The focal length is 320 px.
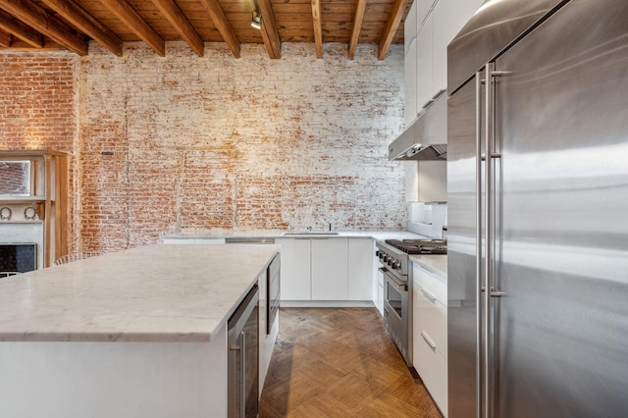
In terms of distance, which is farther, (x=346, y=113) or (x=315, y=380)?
(x=346, y=113)

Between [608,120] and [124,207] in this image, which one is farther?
[124,207]

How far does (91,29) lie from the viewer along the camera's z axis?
4008 millimetres

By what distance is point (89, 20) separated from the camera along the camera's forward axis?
4.01 m

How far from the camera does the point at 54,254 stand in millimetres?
4426

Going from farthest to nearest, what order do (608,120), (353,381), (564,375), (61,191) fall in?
(61,191)
(353,381)
(564,375)
(608,120)

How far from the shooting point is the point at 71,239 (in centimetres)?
466

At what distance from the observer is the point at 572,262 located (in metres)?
0.75

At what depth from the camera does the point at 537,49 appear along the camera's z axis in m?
0.89

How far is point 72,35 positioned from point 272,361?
4922 millimetres

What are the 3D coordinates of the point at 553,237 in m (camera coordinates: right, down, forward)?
(0.61, 0.07, 0.81)

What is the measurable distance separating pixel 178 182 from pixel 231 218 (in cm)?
93

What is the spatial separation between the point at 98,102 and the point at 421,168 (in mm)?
4607

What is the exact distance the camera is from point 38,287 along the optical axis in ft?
4.24

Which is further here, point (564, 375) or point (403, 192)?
point (403, 192)

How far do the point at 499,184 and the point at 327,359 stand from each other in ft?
7.18

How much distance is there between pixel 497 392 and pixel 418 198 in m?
2.35

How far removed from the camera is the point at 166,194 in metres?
4.68

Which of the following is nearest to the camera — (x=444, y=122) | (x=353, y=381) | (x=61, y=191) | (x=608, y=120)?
(x=608, y=120)

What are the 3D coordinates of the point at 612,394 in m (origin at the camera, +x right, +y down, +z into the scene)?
(0.61, 0.38, 0.66)

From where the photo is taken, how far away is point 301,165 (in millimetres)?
4648

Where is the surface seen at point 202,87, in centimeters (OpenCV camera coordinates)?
(-163, -177, 467)

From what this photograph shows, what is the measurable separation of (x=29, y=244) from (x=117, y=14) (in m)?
3.30
